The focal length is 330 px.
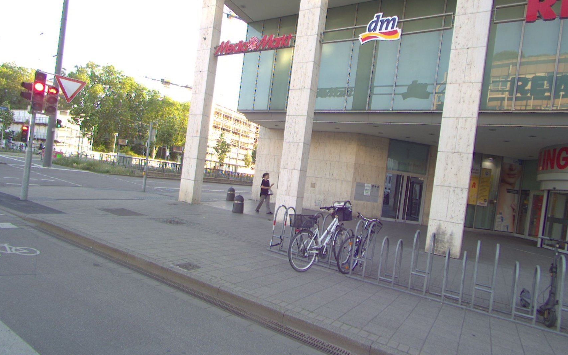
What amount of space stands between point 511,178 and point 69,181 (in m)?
23.7

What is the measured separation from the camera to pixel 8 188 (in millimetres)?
12100

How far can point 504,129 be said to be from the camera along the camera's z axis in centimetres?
1192

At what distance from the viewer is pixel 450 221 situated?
29.0 feet

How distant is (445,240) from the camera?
886 centimetres

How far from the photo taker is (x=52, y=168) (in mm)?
22818

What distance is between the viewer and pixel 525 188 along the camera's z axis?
18.1 m

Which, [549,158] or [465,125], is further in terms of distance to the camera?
[549,158]

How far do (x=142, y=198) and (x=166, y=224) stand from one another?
5735 mm

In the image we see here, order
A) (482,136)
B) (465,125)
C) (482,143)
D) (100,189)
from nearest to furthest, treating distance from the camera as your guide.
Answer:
(465,125)
(482,136)
(482,143)
(100,189)

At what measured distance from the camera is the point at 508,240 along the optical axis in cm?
1550

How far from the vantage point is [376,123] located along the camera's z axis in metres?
13.9

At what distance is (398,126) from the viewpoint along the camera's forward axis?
1389 cm

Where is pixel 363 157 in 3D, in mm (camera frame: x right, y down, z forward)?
(4073, -983, 16869)

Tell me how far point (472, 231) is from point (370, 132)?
313 inches

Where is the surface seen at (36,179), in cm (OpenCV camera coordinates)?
(-1162, 11, 1535)

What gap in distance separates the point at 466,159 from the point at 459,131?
0.74 meters

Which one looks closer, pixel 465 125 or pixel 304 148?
pixel 465 125

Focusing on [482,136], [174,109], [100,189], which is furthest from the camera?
[174,109]

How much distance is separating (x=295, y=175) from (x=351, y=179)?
6219 millimetres

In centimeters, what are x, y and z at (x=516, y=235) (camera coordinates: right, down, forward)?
(1298, 313, 1823)

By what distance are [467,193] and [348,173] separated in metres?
8.43
